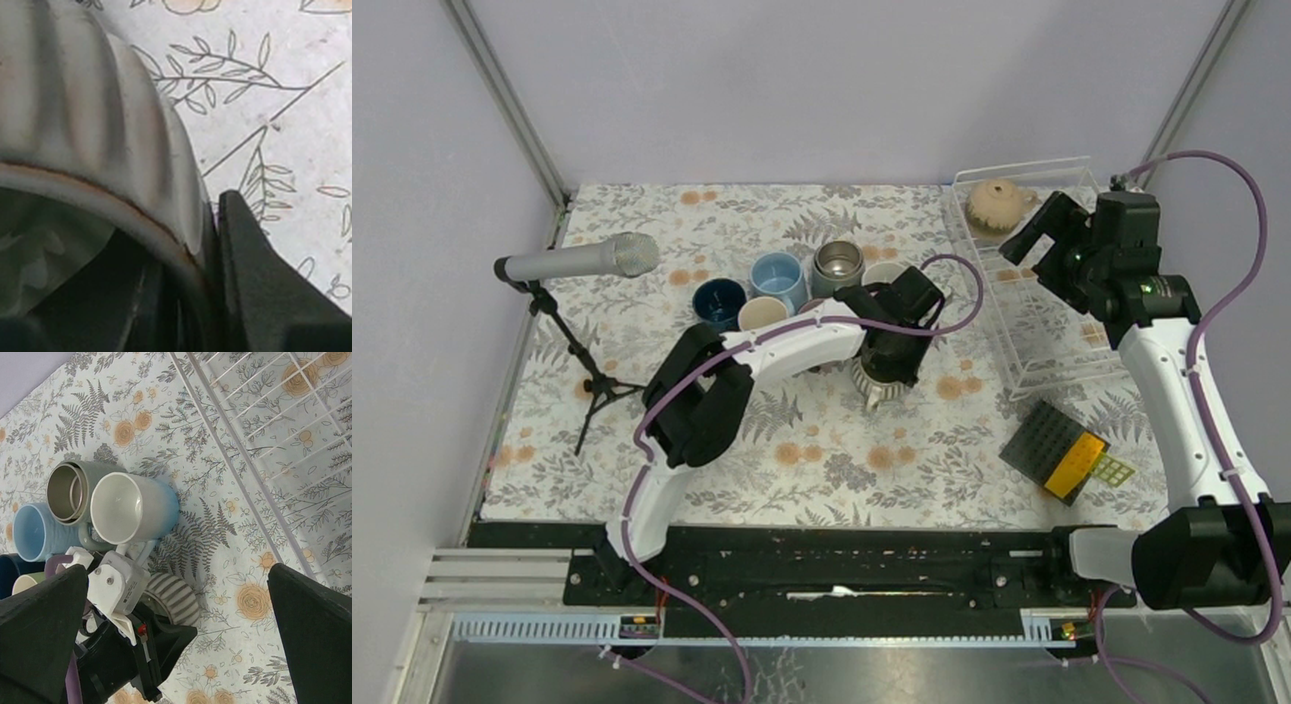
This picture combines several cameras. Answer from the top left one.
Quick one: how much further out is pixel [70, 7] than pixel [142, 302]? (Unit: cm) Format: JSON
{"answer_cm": 2.7}
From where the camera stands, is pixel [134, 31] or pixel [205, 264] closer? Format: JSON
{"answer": "pixel [205, 264]"}
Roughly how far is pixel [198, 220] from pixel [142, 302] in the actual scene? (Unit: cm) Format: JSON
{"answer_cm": 3.0}
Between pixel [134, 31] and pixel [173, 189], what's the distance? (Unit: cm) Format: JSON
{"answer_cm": 6.8}
